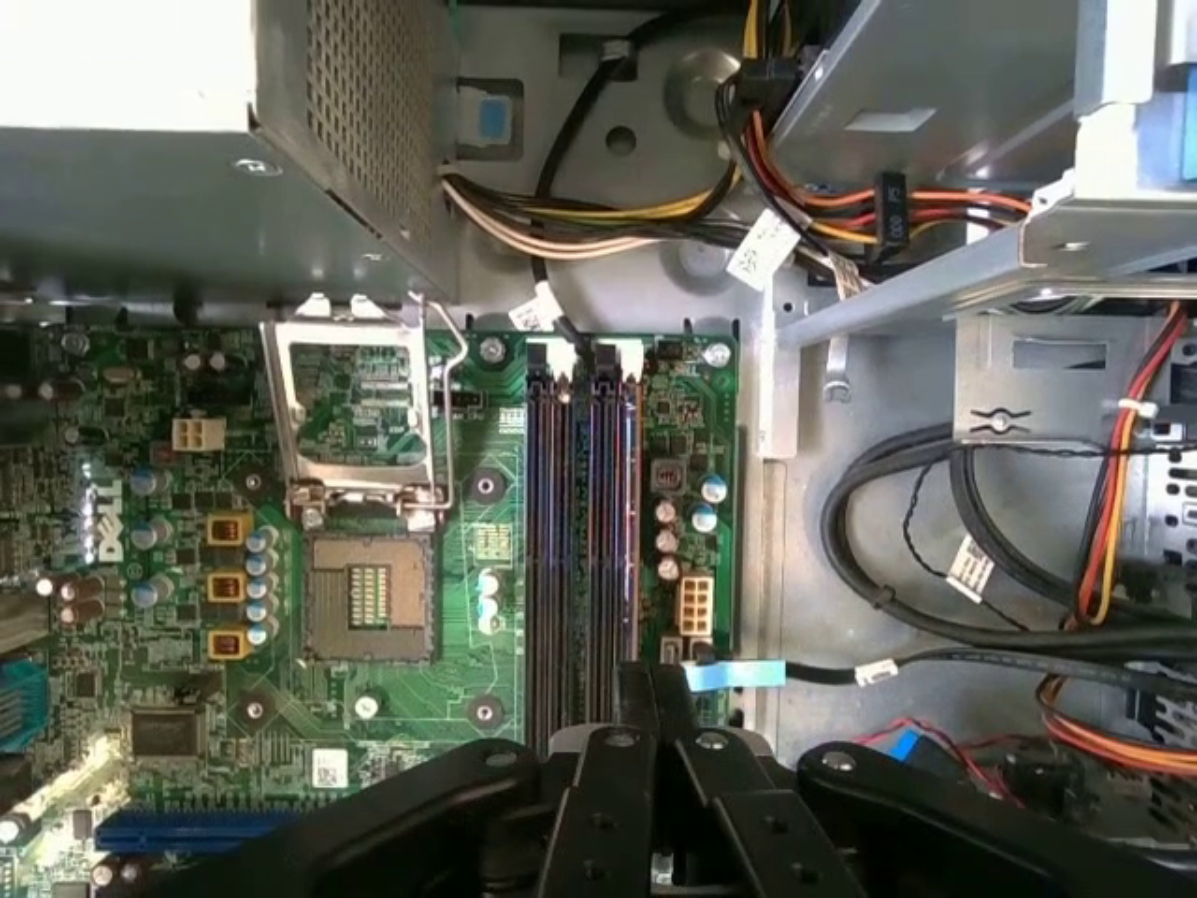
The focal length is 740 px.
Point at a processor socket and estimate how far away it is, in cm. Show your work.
Pixel: (371, 588)
Endpoints: (305, 597), (432, 600)
Size in the image = sqrt((432 - 305)**2 + (600 - 597)**2) = 127 px
Actual size ~ 4.0 cm
Distance from the camera = focal length * actual size / size in the image = 740 * 4.0 / 127 = 23.3 cm
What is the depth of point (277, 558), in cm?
23.6
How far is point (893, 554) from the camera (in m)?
0.26
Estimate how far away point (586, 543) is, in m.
0.23
